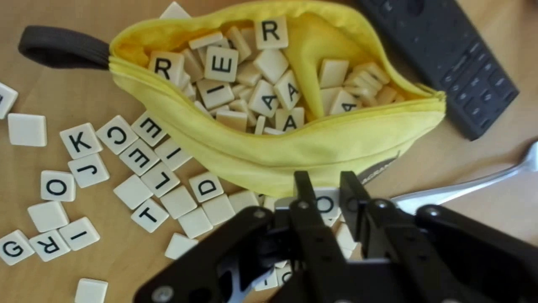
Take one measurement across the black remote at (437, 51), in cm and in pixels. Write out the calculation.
True size ≈ 4.6 cm
Opposite edges: (416, 69), (472, 24)
Size in the image = √((472 − 416)² + (69 − 24)²) = 72 px
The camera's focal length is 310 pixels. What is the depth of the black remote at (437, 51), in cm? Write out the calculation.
Depth = focal length × true size / size in the image = 310 × 4.6 / 72 = 19.8 cm
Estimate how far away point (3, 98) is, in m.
0.181
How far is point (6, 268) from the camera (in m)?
0.211
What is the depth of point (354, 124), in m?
0.185
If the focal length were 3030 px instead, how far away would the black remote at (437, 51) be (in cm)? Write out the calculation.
Depth = focal length × true size / size in the image = 3030 × 4.6 / 72 = 193.6 cm
